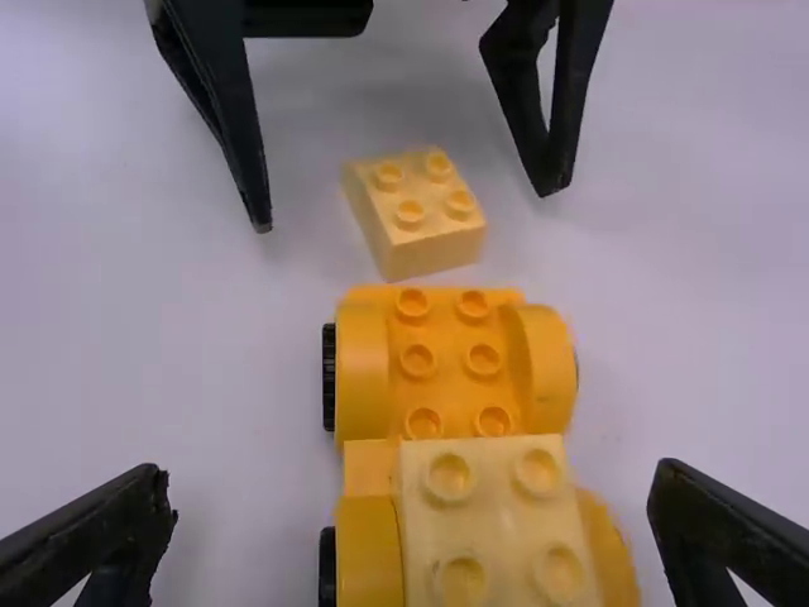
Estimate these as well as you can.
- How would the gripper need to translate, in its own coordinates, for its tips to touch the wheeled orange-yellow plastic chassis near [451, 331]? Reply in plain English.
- It needs 1.1 cm to the right, 1.2 cm up and 4.2 cm forward.
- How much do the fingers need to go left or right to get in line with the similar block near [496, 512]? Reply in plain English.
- 1.5 cm to the right.
